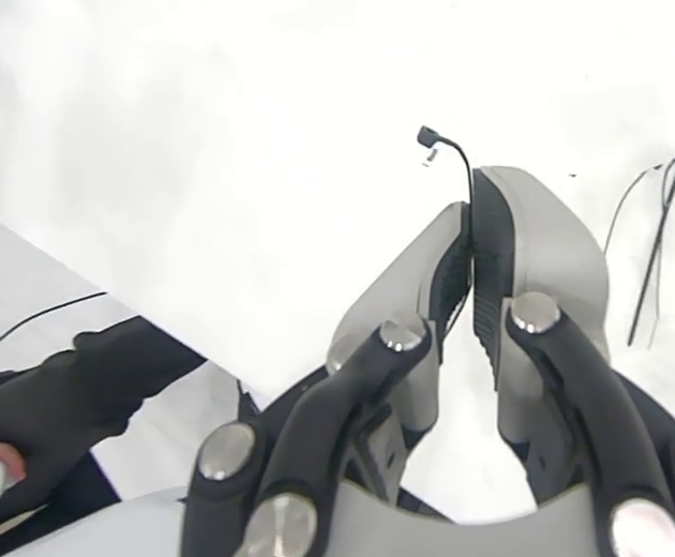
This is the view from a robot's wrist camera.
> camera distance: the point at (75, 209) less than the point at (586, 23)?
No
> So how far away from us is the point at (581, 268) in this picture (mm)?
About 89 millimeters
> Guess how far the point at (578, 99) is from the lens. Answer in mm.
About 194 millimeters
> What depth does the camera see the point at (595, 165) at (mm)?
About 199 millimeters
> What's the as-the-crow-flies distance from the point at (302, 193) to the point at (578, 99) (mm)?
About 173 millimeters
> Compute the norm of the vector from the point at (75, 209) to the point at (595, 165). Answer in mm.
About 393 millimeters
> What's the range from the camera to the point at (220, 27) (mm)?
About 302 millimeters
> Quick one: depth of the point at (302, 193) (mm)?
About 305 millimeters
